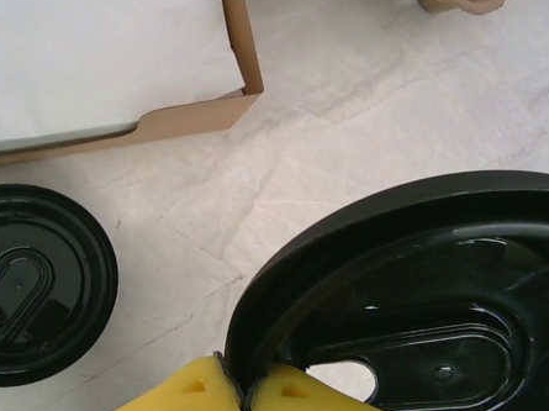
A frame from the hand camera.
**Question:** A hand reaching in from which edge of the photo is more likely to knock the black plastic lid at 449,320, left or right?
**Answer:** right

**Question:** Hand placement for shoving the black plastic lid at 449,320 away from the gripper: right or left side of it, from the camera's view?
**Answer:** left

